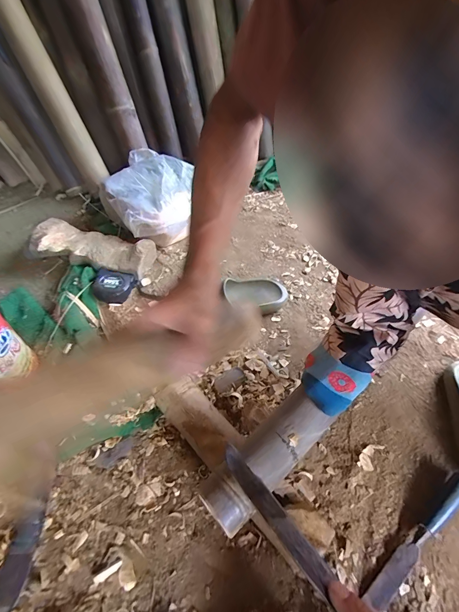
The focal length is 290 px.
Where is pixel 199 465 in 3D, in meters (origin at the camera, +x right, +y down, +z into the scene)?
(-0.047, 0.250, 0.462)

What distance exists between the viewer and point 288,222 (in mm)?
902

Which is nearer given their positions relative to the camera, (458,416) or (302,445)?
(302,445)

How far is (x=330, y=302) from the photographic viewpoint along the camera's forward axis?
2.265 ft

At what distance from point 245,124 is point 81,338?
1.636 ft

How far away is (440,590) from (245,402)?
1.139 ft

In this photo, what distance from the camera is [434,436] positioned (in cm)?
49.9

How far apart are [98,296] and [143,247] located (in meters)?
0.157

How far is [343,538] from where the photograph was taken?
41.5 centimetres

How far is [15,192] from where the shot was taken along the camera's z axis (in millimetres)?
1002

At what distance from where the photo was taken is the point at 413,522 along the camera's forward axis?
0.427 m

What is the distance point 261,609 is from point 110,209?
3.049 feet

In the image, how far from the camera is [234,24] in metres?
0.927

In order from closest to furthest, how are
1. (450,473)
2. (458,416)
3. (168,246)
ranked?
(450,473) → (458,416) → (168,246)

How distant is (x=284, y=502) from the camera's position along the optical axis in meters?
0.424

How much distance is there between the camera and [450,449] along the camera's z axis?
0.482 m

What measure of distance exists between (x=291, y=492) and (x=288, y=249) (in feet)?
1.939

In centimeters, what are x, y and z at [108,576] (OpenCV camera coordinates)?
(-15.8, 35.3, 38.4)

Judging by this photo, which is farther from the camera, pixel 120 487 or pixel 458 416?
pixel 458 416

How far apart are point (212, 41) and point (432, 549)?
1.314 metres

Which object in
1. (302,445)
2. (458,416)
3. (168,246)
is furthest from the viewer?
(168,246)

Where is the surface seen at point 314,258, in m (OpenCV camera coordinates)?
(0.231, -0.128, 0.794)

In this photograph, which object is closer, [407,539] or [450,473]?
[407,539]
